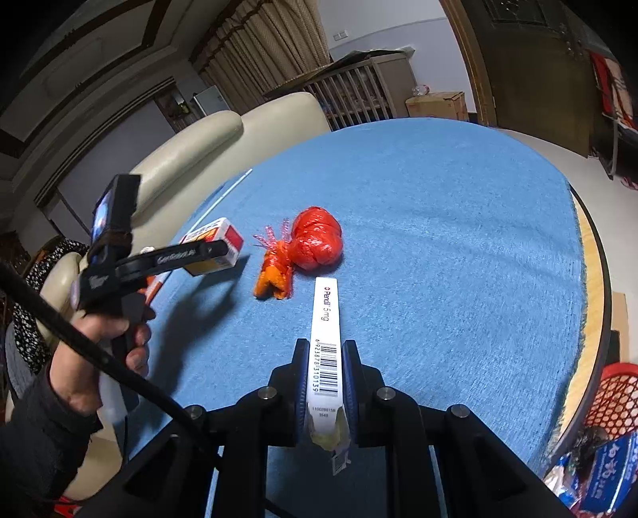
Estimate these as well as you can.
distance camera to the surface at (176, 298) - 355 millimeters.
nearer the camera, the surface at (485, 171) or the surface at (154, 138) - The surface at (485, 171).
depth to the surface at (475, 373) - 125 millimeters.
the surface at (471, 365) vs the surface at (191, 323) closest - The surface at (471, 365).
the surface at (203, 126) camera distance - 580 millimeters.
Distance (the surface at (191, 323), the surface at (203, 126)) - 634 millimeters.
